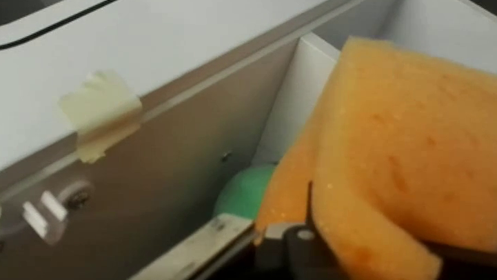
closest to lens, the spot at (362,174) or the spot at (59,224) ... the spot at (362,174)
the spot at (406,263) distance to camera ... 4.2 inches
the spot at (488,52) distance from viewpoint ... 11.7 inches
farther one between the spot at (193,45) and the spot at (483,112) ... the spot at (193,45)
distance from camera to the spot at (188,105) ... 7.5 inches
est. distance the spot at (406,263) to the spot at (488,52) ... 9.1 inches
